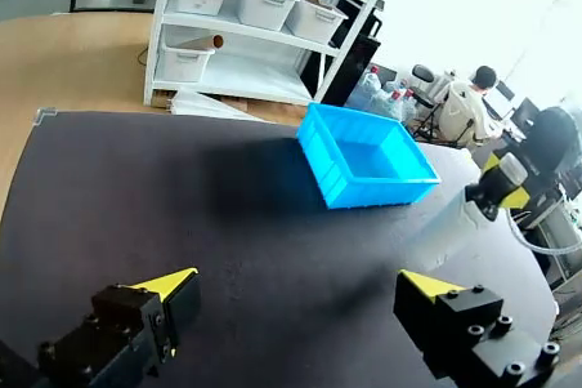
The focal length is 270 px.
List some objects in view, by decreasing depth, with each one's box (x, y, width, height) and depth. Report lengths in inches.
clear plastic bottle: [345, 66, 36, 45]; 78.4 in
clear plastic bottle: [402, 89, 15, 33]; 76.0 in
clear plastic bottle: [371, 90, 32, 31]; 70.2 in
white metal shelf: [155, 52, 157, 54]; 65.0 in
white plastic bin: [287, 0, 61, 44]; 53.4 in
cardboard tube: [174, 35, 50, 15]; 51.8 in
white plastic bin: [156, 43, 59, 39]; 51.7 in
blue plastic bin: [297, 103, 143, 106]; 20.0 in

